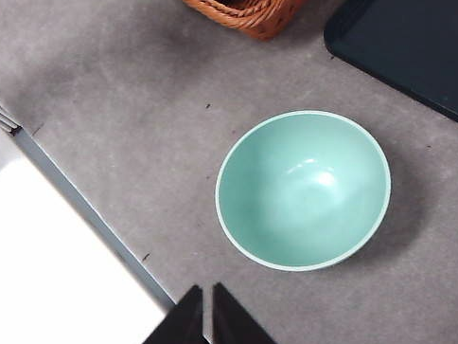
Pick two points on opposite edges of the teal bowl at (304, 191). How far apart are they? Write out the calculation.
Real size: about 12.1 cm
Edges: (216, 190), (390, 190)
Apparent size = 390 - 216 = 174 px
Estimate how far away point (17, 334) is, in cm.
40.1
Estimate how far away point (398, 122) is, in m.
0.342
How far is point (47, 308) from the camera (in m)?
0.399
